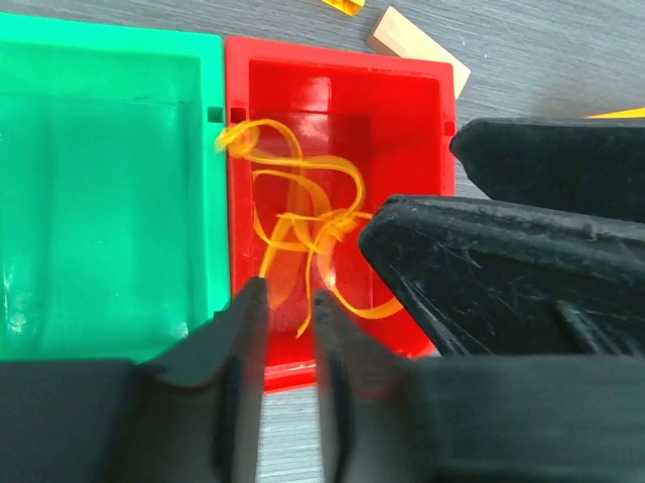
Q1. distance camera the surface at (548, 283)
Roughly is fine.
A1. 3 inches

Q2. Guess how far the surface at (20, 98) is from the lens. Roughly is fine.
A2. 9 inches

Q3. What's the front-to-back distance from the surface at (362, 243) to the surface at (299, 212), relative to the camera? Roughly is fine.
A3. 8 inches

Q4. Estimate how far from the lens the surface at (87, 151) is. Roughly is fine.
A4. 9 inches

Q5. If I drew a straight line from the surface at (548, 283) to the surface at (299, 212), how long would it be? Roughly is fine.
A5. 9 inches

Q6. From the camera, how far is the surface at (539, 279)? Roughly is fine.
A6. 3 inches

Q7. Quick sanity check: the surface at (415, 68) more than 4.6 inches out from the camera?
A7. yes

